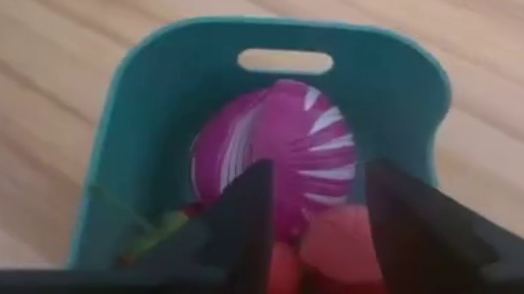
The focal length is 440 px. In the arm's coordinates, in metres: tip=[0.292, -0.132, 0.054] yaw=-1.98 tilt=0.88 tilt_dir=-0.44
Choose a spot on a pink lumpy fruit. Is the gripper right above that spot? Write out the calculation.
Pink lumpy fruit: pixel (283, 126)
Going straight down, the gripper lands at: (315, 205)
Error right in the image ≈ -0.009 m
Error up in the image ≈ 0.024 m
Image right, in the arm's axes = (cos(yaw), sin(yaw)) = (cos(-1.98), sin(-1.98)) = (-0.398, -0.917)
Image up, in the arm's axes = (-sin(yaw), cos(yaw)) = (0.917, -0.398)
Move = error right * image right + error up * image up = -0.009 * (-0.398, -0.917) + 0.024 * (0.917, -0.398) = (0.026, -0.001) m
Goal = tip + move = (0.292, -0.132) + (0.026, -0.001) = (0.318, -0.133) m
Length of the move = sqrt(0.026^2 + (-0.001)^2) = 0.026 m
Lined up (within 0.02 m)? 0.026 >= 0.02, so no
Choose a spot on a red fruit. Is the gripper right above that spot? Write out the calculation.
Red fruit: pixel (285, 273)
Going straight down, the gripper lands at: (315, 205)
Error right in the image ≈ -0.009 m
Error up in the image ≈ -0.020 m
Image right, in the arm's axes = (cos(yaw), sin(yaw)) = (cos(-1.98), sin(-1.98)) = (-0.398, -0.917)
Image up, in the arm's axes = (-sin(yaw), cos(yaw)) = (0.917, -0.398)
Move = error right * image right + error up * image up = -0.009 * (-0.398, -0.917) + (-0.020) * (0.917, -0.398) = (-0.015, 0.016) m
Goal = tip + move = (0.292, -0.132) + (-0.015, 0.016) = (0.277, -0.116) m
Length of the move = sqrt((-0.015)^2 + 0.016^2) = 0.022 m
Lined up (within 0.02 m)? 0.022 >= 0.02, so no
